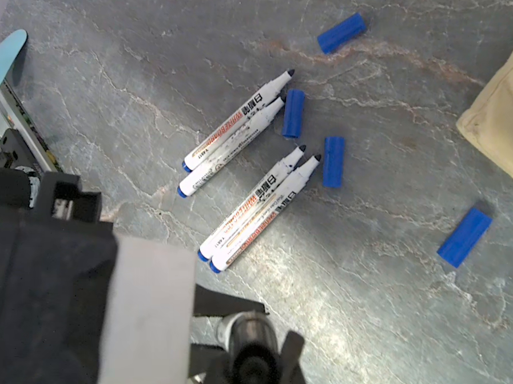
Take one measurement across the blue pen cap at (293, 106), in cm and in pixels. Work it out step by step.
Physical size ≈ 3.5 cm
Endpoints: (290, 137), (296, 89)
Size in pixels = sqrt((296 - 290)^2 + (137 - 89)^2) = 48 px
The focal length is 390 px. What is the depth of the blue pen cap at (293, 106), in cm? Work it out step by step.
Depth = focal length * physical size / size in pixels = 390 * 3.5 / 48 = 28.4 cm
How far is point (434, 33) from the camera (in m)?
0.259
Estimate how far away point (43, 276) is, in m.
0.066
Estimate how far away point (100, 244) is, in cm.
7.5
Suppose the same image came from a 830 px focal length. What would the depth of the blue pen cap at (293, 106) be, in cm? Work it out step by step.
Depth = focal length * physical size / size in pixels = 830 * 3.5 / 48 = 60.5 cm
